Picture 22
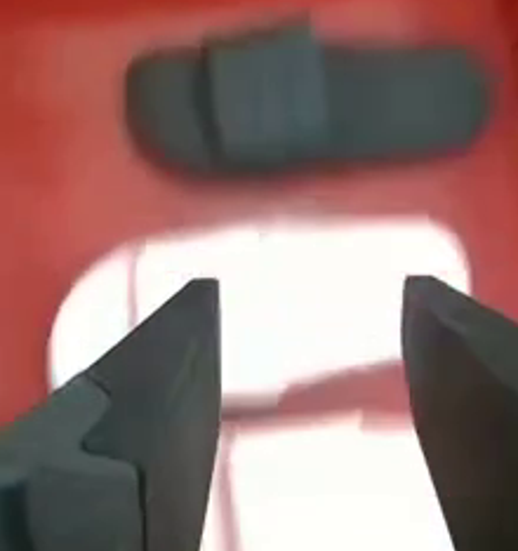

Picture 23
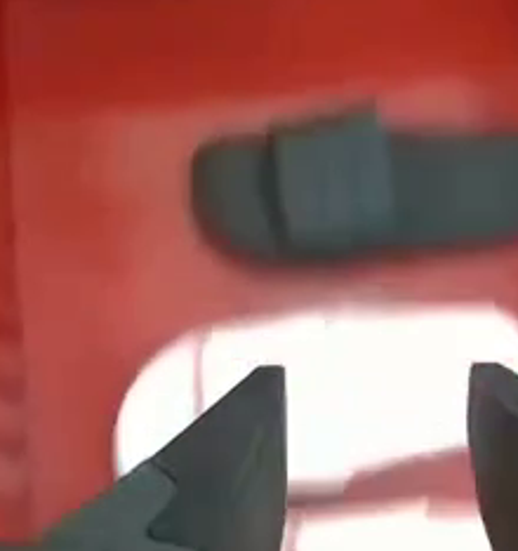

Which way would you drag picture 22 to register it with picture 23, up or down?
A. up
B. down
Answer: B. down
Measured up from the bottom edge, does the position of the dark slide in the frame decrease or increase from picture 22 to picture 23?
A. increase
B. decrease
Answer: B. decrease
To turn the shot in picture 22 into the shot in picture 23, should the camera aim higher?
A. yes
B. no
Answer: A. yes
